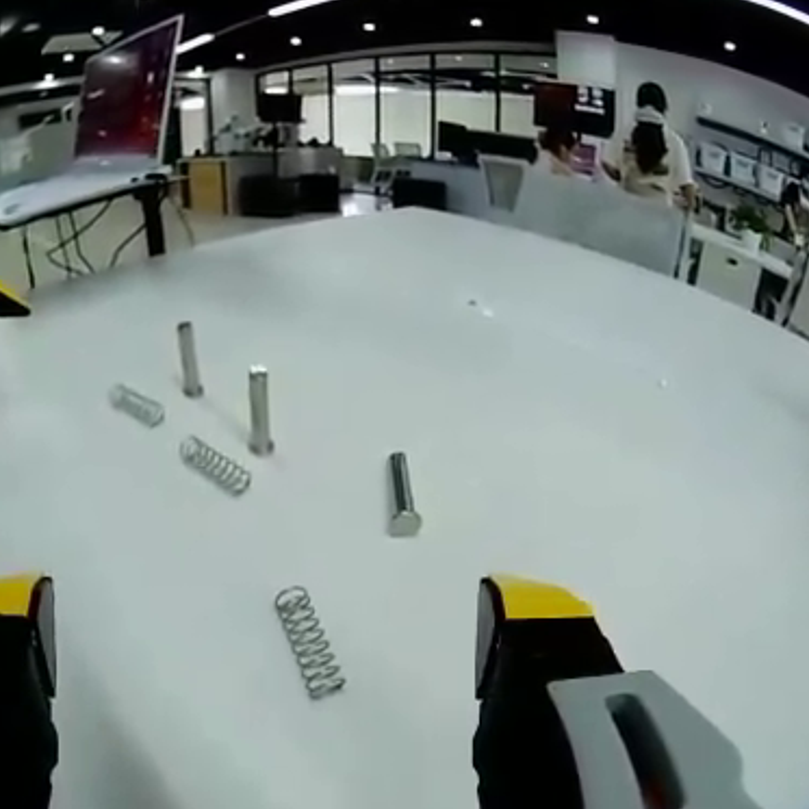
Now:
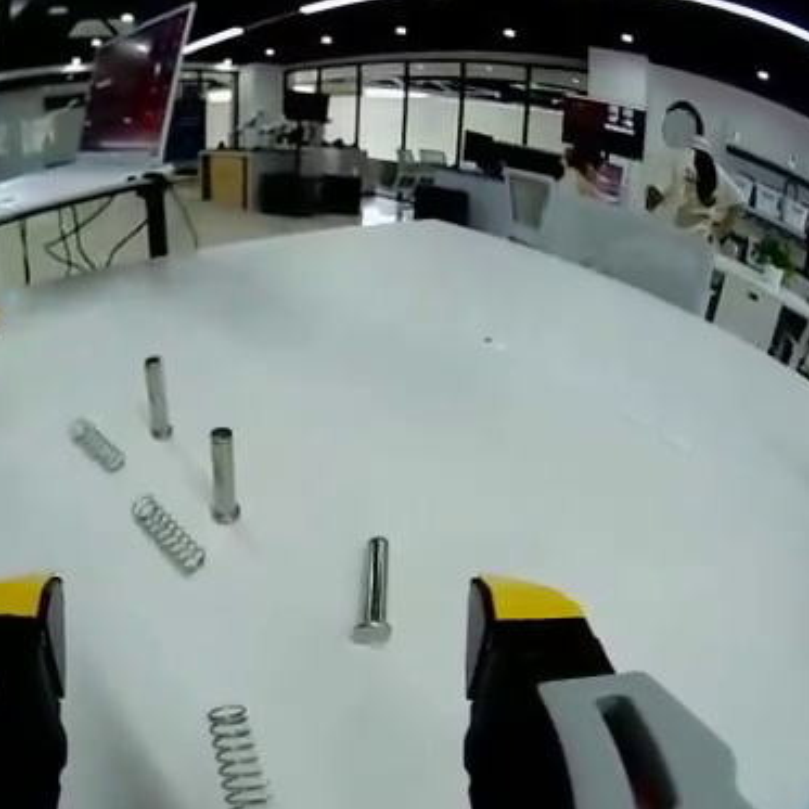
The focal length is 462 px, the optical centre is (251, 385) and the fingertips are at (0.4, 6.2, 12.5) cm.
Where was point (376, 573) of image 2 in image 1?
[401, 481]
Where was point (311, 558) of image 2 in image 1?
[341, 475]
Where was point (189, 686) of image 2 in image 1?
[249, 583]
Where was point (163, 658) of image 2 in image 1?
[224, 564]
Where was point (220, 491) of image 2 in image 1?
[256, 429]
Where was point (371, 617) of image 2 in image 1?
[402, 510]
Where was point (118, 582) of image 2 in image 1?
[170, 511]
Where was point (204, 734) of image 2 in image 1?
[271, 621]
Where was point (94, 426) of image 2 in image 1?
[132, 390]
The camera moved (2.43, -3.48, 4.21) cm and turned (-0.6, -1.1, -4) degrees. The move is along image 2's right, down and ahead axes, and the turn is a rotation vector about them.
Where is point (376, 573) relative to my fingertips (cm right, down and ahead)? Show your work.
Same point in image 1: (401, 481)
Lens distortion: too large to triangulate
Depth ≈ 20.7 cm
Right of the camera ≈ 6.1 cm
Down from the camera ≈ 9.2 cm
Offset = (right, down, depth) - fingertips = (6.1, 9.2, 20.7) - (0.4, 6.2, 12.5) = (5.7, 3.0, 8.2) cm
Is that point where the fingertips would close? no
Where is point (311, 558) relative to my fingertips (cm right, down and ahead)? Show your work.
Same point in image 1: (341, 475)
Lens distortion: too large to triangulate
Depth ≈ 22.7 cm
Right of the camera ≈ 3.1 cm
Down from the camera ≈ 9.0 cm
Offset = (right, down, depth) - fingertips = (3.1, 9.0, 22.7) - (0.4, 6.2, 12.5) = (2.7, 2.8, 10.2) cm
Is that point where the fingertips would close? no
